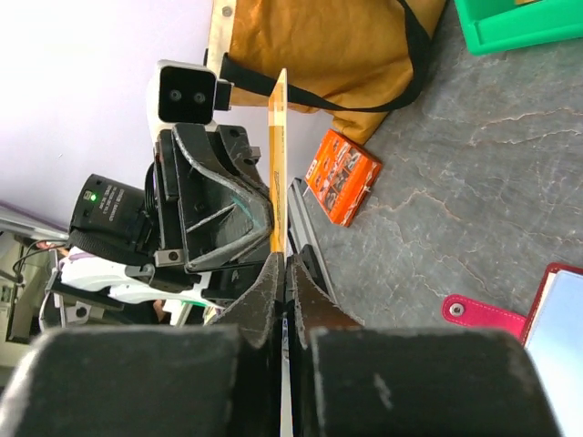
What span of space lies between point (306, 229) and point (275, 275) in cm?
50.6

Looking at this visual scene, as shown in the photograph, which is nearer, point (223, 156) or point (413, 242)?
point (223, 156)

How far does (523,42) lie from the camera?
0.28 metres

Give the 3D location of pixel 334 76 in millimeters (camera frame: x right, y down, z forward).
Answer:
(54, -173, 429)

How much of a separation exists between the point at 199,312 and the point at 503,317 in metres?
1.38

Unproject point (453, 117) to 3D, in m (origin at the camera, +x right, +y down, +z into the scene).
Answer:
(0.169, -0.106, 0.367)

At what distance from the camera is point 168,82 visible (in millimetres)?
255

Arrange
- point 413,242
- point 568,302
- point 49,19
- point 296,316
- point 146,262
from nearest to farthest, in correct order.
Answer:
point 296,316
point 568,302
point 146,262
point 413,242
point 49,19

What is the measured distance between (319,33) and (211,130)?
0.630 ft

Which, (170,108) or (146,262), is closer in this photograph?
(170,108)

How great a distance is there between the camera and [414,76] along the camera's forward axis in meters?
0.41

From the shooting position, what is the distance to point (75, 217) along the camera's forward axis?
27.9 cm

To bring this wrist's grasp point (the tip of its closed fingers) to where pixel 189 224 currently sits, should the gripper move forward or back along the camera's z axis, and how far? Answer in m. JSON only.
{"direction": "forward", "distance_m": 0.073}

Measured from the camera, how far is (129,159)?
2.205ft

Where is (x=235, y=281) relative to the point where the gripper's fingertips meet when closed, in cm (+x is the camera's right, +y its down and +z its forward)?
(-6.4, 5.7, 28.1)

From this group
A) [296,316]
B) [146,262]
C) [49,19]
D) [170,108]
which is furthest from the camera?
[49,19]

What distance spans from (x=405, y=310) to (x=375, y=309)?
1.85 inches

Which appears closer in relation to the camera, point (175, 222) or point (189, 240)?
point (189, 240)

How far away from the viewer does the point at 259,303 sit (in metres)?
0.09

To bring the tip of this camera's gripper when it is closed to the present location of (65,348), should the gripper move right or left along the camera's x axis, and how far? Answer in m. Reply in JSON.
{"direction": "left", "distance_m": 0.019}

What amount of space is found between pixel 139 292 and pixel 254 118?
1.207 ft

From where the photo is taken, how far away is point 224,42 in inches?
14.39

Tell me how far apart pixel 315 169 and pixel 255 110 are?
0.17 meters

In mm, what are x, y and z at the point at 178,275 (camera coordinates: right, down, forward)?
(-111, 56, 356)

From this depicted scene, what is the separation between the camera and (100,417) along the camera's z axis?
0.096 feet

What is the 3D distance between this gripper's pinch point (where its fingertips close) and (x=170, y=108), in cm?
17.6

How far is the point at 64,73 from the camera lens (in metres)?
0.58
